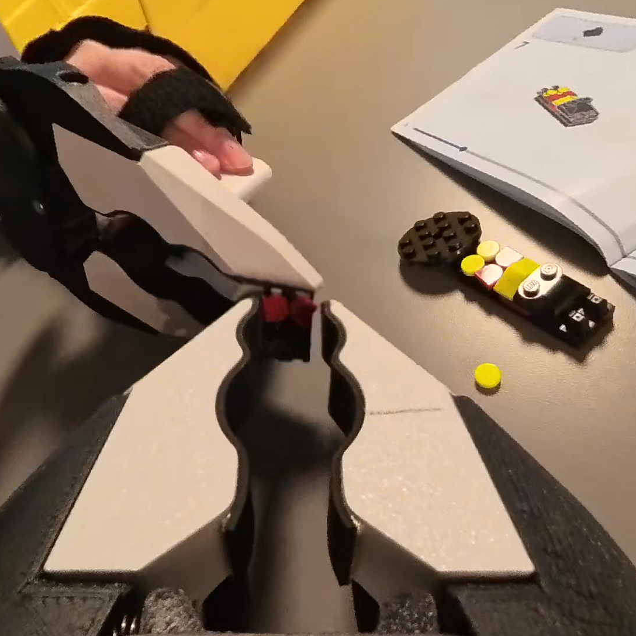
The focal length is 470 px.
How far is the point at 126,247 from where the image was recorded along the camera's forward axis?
18.1 centimetres

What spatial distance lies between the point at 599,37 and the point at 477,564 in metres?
0.25

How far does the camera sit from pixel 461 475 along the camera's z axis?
0.255 feet

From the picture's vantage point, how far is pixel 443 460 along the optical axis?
0.264 feet

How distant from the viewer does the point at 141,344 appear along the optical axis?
23.0cm

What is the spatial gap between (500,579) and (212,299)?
13.4cm

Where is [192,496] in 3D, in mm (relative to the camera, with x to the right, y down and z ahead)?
(-20, 29, 72)

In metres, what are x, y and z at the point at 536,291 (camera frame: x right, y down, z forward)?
(0.069, -0.008, 0.155)

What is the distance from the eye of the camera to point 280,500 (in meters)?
0.16

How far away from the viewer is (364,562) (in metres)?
0.07

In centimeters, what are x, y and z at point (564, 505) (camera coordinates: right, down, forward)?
(3.8, 2.9, 7.3)

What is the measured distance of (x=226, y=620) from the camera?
14.2 cm

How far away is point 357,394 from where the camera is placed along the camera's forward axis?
0.315 ft

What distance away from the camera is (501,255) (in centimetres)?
17.3
